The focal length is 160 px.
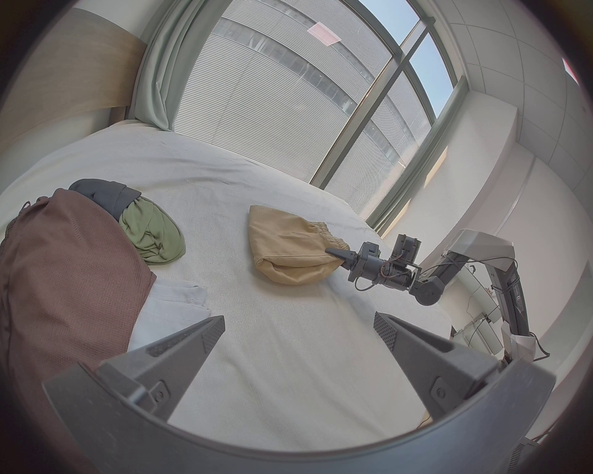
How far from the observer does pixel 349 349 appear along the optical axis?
0.879 ft

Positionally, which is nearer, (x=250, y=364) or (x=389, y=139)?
(x=250, y=364)

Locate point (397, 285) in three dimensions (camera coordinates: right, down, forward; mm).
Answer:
(234, 111, 325)

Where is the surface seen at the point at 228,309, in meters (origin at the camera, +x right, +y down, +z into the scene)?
(-0.103, 0.111, 0.221)

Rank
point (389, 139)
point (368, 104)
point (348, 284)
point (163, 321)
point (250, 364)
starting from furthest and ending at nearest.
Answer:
point (389, 139), point (368, 104), point (348, 284), point (250, 364), point (163, 321)

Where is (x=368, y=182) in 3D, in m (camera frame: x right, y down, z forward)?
(0.838, -0.634, 1.689)

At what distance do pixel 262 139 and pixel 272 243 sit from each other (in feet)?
3.55

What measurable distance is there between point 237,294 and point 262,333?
0.248ft

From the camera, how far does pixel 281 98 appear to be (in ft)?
3.05

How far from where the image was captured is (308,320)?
0.28 m

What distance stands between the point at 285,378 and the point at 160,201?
1.384 feet

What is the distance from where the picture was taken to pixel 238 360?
17.2 cm

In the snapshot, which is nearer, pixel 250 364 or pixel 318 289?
pixel 250 364

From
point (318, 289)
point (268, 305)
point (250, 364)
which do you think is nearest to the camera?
point (250, 364)

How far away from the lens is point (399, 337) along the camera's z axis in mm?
60

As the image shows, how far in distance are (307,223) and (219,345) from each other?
363 millimetres

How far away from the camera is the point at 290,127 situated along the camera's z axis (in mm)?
1103

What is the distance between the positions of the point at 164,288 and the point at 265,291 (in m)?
0.17

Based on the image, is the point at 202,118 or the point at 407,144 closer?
the point at 202,118

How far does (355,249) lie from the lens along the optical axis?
2.247 ft

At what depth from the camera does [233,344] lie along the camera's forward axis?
18.6 cm

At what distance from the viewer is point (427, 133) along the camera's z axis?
4.750ft

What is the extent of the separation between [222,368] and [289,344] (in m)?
0.11
